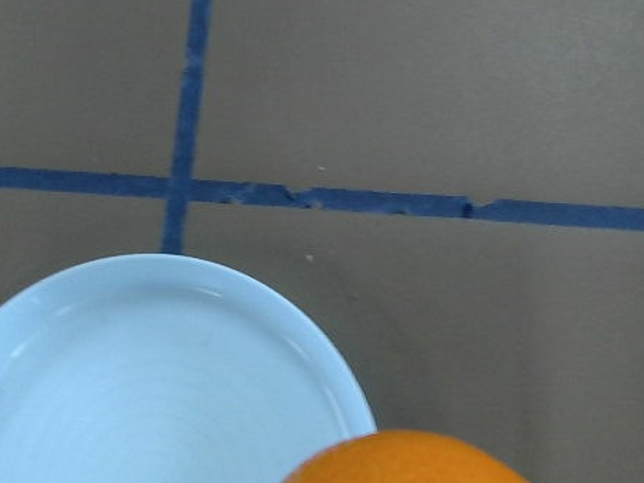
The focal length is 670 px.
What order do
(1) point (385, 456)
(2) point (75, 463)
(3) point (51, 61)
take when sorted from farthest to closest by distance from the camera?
(3) point (51, 61) > (2) point (75, 463) > (1) point (385, 456)

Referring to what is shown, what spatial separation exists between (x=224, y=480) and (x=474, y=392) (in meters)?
0.107

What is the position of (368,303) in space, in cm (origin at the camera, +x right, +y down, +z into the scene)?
(2.0, 2.6, 28.2)

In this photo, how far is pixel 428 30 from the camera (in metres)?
0.303

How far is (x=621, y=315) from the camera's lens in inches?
10.73

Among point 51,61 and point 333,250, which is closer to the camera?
point 333,250

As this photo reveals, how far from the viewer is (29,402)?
11.09 inches

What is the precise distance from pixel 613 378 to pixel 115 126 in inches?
9.50

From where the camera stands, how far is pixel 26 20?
32.2 centimetres

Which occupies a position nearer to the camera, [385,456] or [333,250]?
[385,456]

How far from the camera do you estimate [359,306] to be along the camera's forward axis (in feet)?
0.926

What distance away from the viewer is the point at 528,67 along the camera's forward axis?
295 mm

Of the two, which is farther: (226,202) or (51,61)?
(51,61)

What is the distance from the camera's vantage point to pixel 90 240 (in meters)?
0.298

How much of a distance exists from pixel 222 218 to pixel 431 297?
9.7 cm

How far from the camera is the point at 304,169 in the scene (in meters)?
0.295

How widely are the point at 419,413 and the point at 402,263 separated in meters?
0.062

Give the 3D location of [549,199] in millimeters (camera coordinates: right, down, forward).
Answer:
(98, -18, 283)

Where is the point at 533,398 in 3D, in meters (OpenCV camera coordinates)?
(0.086, 0.064, 0.270)

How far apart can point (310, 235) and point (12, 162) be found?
142 mm

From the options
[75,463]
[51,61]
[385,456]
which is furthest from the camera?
[51,61]

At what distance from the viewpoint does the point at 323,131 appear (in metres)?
0.298

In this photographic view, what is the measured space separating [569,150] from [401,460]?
0.186m
